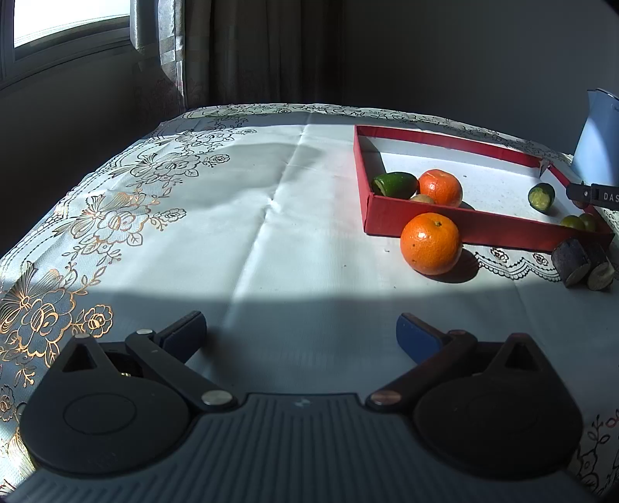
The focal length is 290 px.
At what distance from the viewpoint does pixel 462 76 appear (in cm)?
95.7

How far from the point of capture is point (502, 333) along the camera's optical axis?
0.14 meters

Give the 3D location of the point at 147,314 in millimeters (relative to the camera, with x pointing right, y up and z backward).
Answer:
(-94, -42, -154)

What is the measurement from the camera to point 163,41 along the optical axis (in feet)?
1.63

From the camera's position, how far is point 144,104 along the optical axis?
0.59 meters

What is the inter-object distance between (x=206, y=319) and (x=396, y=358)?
0.351ft

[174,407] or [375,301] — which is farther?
[375,301]

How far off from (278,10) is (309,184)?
0.76 metres

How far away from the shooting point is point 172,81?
1.822 feet

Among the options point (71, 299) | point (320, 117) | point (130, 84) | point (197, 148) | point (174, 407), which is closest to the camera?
point (174, 407)

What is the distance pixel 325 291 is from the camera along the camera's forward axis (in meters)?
0.17

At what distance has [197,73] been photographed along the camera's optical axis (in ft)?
1.85

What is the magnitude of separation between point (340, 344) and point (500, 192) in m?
0.29

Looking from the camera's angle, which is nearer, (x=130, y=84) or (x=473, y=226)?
(x=473, y=226)

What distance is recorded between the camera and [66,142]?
1.601ft

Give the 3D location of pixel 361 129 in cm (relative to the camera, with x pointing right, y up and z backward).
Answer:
(7.4, 14.6, -33.7)

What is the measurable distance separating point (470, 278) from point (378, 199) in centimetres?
8.9

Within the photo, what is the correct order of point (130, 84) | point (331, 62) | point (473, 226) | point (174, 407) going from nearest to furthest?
point (174, 407)
point (473, 226)
point (130, 84)
point (331, 62)

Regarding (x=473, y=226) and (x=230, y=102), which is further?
(x=230, y=102)

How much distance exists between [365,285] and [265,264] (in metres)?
0.07

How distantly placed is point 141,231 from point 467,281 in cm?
26.0

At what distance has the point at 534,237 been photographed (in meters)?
0.19

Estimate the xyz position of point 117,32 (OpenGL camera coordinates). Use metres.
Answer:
(-0.472, 0.547, -0.468)
